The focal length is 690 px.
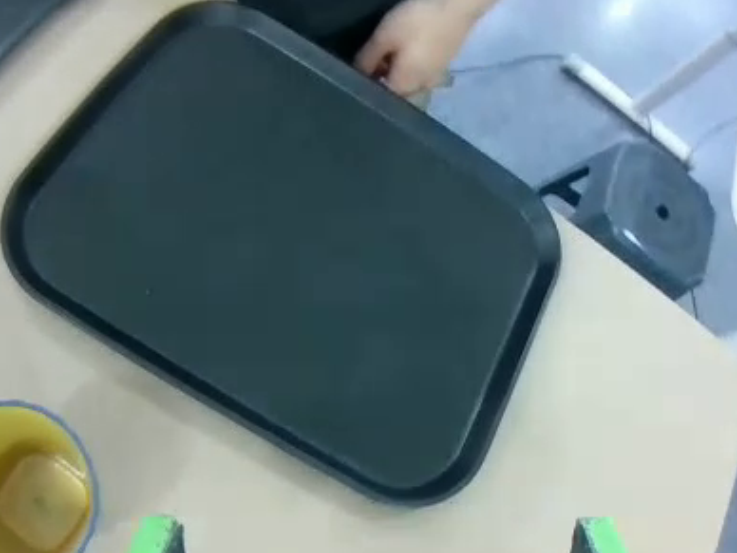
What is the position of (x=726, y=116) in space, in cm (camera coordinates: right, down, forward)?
(120.1, -56.7, 207.8)

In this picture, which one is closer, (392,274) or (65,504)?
(65,504)

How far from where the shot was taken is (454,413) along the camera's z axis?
44.7cm

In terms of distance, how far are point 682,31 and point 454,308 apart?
2.17 metres

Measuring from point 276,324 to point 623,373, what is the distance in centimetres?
27.5

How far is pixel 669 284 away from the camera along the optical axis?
4.025ft

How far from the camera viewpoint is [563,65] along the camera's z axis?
6.136 feet

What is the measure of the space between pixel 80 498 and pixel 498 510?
0.880 feet

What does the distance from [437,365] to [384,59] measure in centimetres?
28.2

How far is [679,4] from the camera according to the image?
220.2cm

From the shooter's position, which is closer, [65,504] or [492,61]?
[65,504]

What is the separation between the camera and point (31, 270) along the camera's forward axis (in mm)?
381

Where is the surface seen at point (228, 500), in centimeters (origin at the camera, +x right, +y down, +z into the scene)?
(-8.3, 13.0, 38.2)

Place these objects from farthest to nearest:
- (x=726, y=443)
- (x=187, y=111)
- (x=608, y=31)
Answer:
(x=608, y=31), (x=726, y=443), (x=187, y=111)

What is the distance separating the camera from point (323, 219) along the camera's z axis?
1.505 feet

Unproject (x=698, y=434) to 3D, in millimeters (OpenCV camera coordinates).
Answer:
(277, 128, 521)

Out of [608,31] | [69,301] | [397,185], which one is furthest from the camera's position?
[608,31]

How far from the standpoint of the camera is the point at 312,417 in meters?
0.41

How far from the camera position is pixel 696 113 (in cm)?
202.1

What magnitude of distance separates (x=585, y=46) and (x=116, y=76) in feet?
5.88

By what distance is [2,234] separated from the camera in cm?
37.2

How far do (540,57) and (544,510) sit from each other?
1.65 meters

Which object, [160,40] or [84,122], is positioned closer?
[84,122]
